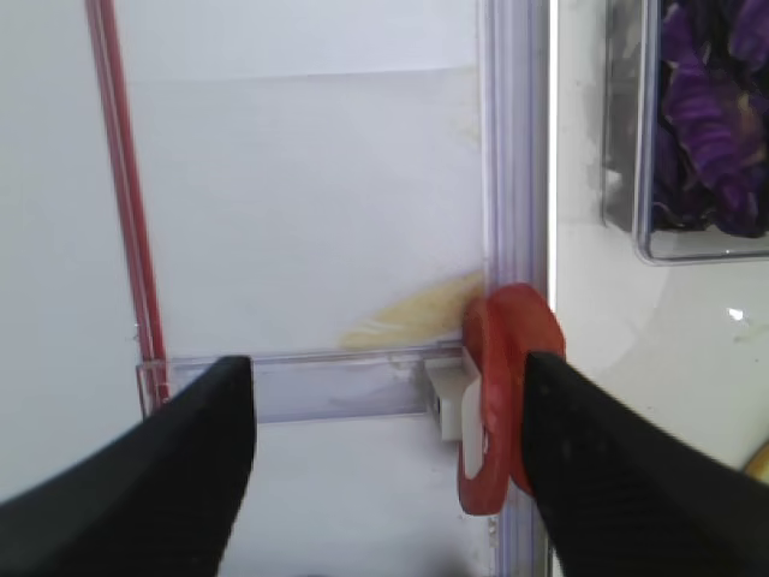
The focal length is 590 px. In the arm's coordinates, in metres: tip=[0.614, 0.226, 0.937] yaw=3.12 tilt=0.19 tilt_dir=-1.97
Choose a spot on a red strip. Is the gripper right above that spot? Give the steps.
Red strip: pixel (102, 23)
Going straight down, the gripper lands at: (361, 253)
Gap right in the picture ≈ -0.106 m
Gap up in the picture ≈ 0.099 m
Picture right, in the arm's axes = (cos(yaw), sin(yaw)) = (cos(3.12), sin(3.12)) = (-1.000, 0.022)
Picture up, in the arm's axes = (-sin(yaw), cos(yaw)) = (-0.022, -1.000)
Move = gap right × picture right + gap up × picture up = -0.106 × (-1.000, 0.022) + 0.099 × (-0.022, -1.000) = (0.104, -0.101) m
Target = tip + move = (0.614, 0.226) + (0.104, -0.101) = (0.718, 0.125) m
Length of the move = √(0.104² + (-0.101)²) = 0.145 m
Lined up (within 0.02 m)? 0.145 ≥ 0.02, so no
